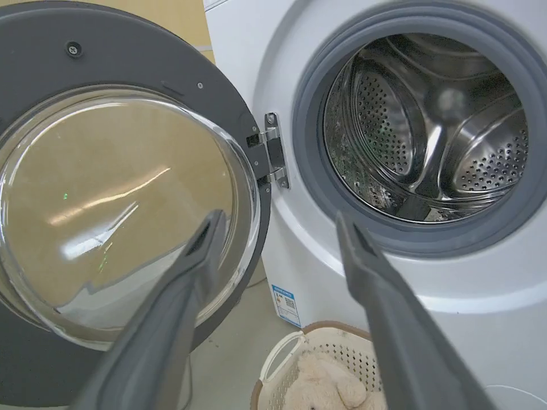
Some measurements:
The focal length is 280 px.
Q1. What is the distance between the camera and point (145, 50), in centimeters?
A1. about 35.3 cm

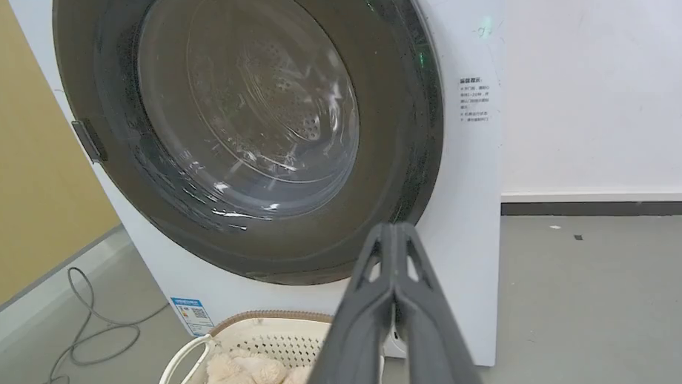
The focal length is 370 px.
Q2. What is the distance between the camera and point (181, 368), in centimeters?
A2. about 57.5 cm

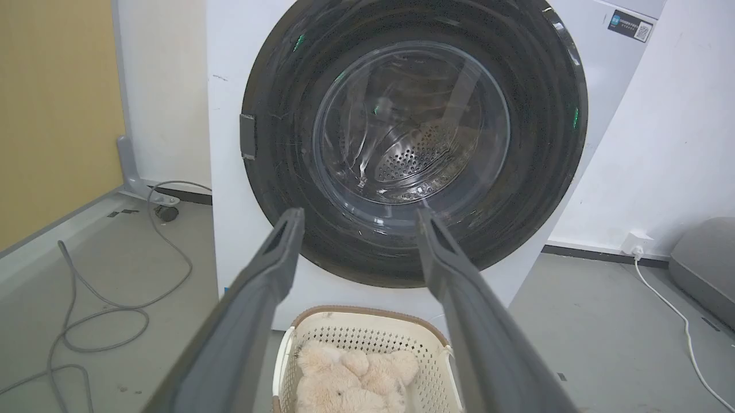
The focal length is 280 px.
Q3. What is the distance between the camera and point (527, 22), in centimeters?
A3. about 32.6 cm

